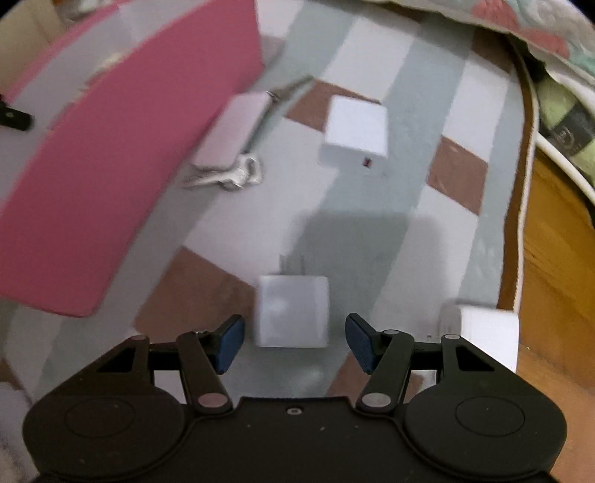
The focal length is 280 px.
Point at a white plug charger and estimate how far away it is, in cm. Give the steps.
Location: (293, 310)
Edges: (291, 275), (291, 347)
Size in pixels = 347 - 275 = 72 px
Actual size ≈ 3.6 cm
Distance = focal length × actual size / size in pixels = 280 × 3.6 / 72 = 14.0 cm
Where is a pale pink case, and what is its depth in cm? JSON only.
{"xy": [234, 130], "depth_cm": 20.1}
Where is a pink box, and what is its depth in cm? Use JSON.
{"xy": [123, 163], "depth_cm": 14.6}
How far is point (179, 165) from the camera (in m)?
0.20
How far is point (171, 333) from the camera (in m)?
0.17
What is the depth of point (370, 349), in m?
0.10
